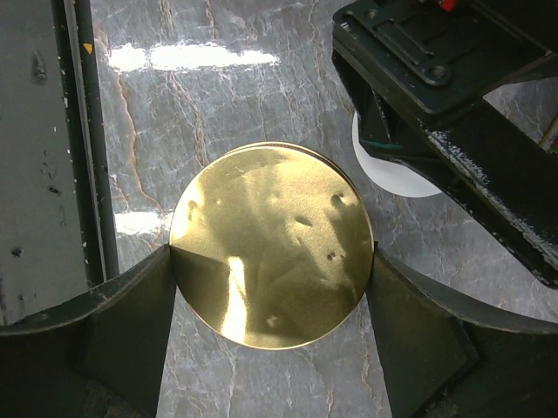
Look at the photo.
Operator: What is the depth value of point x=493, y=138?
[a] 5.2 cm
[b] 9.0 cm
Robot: b
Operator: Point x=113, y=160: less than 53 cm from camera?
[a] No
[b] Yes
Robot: b
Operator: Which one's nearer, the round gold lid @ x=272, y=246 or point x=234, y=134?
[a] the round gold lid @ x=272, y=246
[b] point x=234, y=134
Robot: a
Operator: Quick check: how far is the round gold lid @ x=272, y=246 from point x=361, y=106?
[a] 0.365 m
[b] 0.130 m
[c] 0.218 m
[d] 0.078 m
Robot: d
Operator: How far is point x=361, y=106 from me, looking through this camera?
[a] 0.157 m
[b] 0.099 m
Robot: a
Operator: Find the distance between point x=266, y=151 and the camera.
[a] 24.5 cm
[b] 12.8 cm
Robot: b
